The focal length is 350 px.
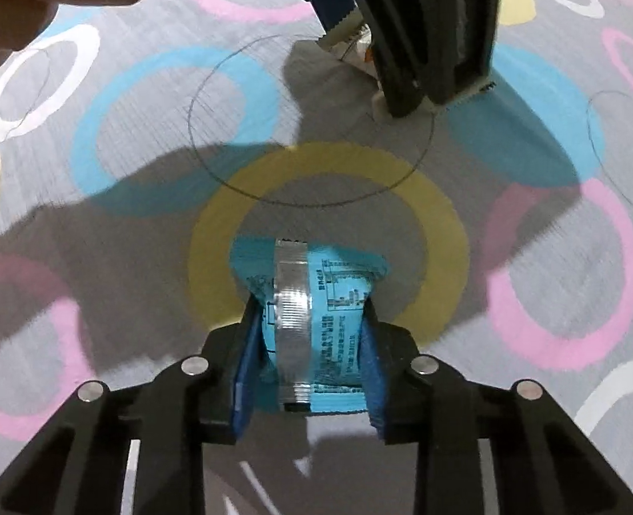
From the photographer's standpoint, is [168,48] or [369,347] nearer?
[369,347]

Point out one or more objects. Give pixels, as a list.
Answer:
- wrapper (352, 45)

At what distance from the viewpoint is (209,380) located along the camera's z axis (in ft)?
0.255

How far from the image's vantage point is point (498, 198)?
0.449ft

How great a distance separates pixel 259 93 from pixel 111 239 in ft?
0.306

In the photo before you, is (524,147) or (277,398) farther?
(524,147)

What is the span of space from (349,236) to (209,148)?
0.229 ft

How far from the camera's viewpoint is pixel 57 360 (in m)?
0.116

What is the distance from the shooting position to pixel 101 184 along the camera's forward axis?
0.136 m

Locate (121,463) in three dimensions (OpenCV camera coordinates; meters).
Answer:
(-0.044, 0.049, 0.062)

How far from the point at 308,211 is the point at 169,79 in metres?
0.102

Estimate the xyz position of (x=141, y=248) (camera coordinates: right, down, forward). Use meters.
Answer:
(-0.070, -0.002, 0.129)

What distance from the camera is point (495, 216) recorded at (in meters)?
0.135

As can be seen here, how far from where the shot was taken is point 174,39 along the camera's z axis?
15.8 cm

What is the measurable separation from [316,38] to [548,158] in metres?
0.134

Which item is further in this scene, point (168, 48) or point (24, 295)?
point (168, 48)

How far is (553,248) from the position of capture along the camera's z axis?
13.1 centimetres

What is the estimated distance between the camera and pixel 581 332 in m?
0.122
